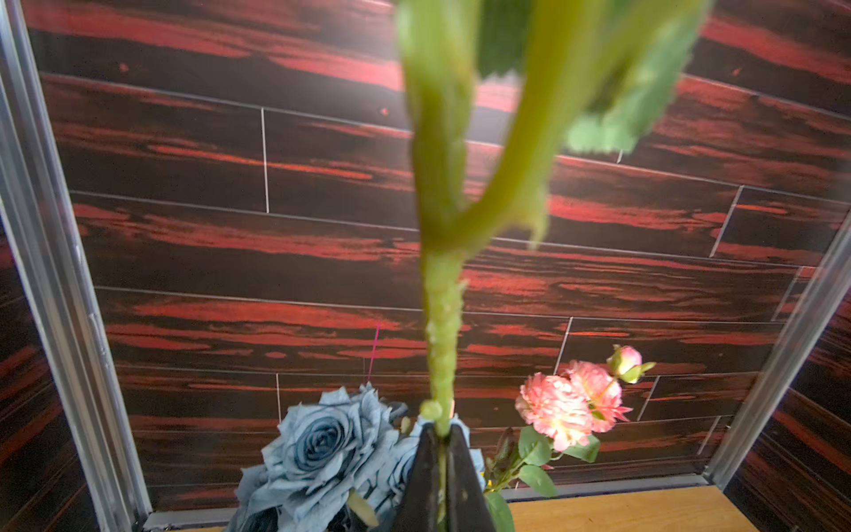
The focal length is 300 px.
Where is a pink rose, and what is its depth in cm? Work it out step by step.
Position in the image: (551, 405)
Opposite edges: (538, 431), (579, 388)
Apparent span = sqrt((579 - 538)^2 + (431 - 388)^2) = 59 px
Real span: about 6.3 cm
Depth = focal length * real span / apparent span = 300 * 6.3 / 59 = 32.0 cm
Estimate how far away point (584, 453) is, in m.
0.334
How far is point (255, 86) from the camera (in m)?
0.318
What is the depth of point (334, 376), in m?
0.460
